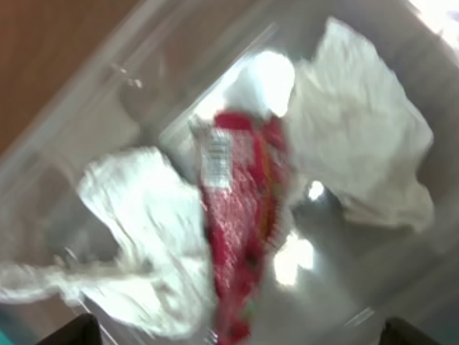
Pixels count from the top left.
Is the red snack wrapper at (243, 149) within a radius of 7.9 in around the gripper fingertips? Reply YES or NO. YES.
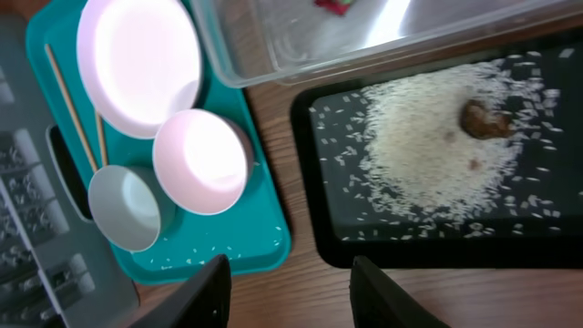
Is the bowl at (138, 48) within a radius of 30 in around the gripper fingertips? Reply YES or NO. YES.
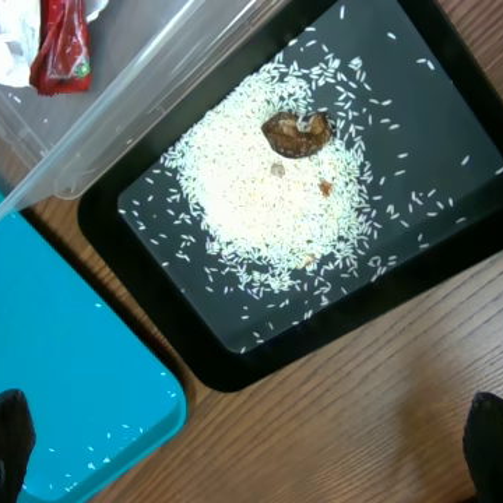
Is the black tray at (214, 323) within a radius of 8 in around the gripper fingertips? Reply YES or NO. NO.
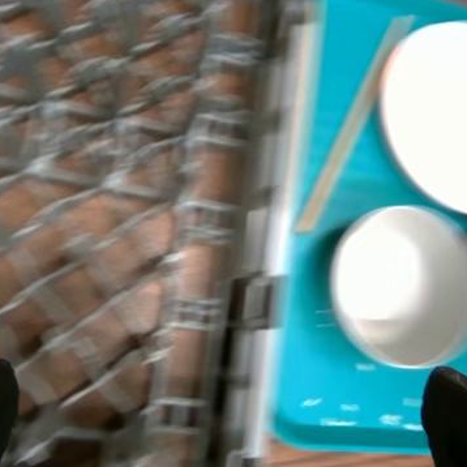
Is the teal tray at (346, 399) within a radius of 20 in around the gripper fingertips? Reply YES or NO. YES.
